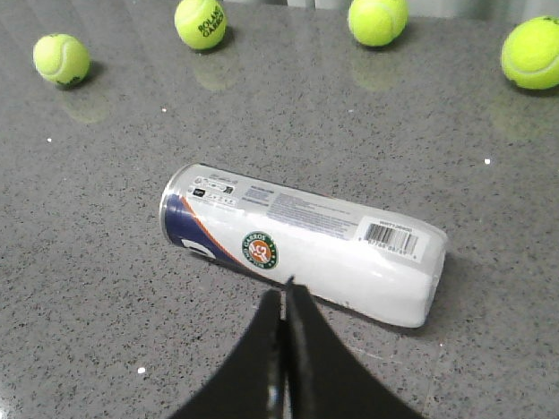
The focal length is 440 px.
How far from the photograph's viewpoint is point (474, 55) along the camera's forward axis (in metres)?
0.501

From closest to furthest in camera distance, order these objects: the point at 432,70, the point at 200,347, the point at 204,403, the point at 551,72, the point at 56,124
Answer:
1. the point at 204,403
2. the point at 200,347
3. the point at 551,72
4. the point at 432,70
5. the point at 56,124

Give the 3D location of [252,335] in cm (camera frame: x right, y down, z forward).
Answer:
(-0.5, 2.5, 8.9)

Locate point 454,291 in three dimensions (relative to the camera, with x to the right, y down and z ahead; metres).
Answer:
(0.130, 0.061, 0.331)

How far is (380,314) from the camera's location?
29.0 cm

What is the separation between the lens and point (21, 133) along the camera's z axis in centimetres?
56.0

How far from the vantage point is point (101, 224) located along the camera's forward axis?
1.434 ft

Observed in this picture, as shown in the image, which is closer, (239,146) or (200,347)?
(200,347)

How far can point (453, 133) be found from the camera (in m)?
0.432

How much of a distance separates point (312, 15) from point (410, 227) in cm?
44.6

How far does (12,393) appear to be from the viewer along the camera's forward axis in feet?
1.115

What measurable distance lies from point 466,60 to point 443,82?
0.154ft

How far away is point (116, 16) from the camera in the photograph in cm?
73.1

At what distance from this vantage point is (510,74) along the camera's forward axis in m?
0.438

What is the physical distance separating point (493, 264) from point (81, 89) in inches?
21.50

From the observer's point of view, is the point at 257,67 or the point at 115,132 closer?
the point at 115,132

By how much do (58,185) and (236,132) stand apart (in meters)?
0.202

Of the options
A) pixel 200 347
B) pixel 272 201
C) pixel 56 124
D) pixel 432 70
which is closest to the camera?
pixel 272 201

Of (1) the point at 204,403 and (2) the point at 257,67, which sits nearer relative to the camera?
(1) the point at 204,403

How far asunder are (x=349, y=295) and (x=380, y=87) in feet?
0.954

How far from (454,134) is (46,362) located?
0.411 metres

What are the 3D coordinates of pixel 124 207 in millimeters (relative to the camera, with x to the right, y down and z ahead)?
(-156, -2, 447)

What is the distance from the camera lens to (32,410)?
328mm
